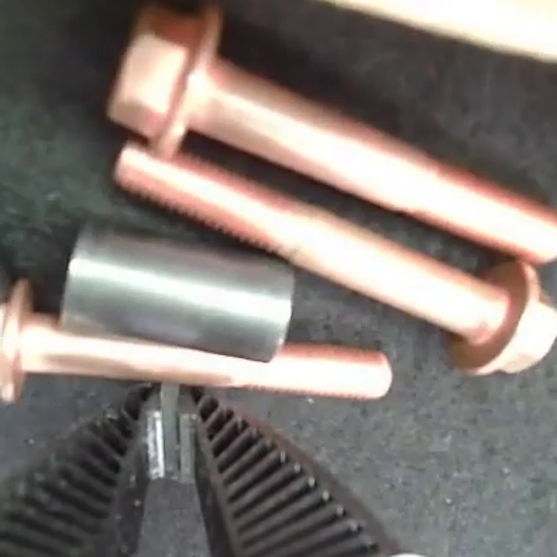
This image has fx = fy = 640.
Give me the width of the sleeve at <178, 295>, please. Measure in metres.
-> 0.018 metres.
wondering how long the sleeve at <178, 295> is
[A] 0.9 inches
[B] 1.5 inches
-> [B] 1.5 inches
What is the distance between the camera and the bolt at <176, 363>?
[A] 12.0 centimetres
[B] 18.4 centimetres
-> [A] 12.0 centimetres
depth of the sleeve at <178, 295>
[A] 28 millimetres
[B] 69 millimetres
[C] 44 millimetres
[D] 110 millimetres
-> [D] 110 millimetres
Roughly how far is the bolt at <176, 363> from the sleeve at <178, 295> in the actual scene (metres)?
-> 0.016 metres.
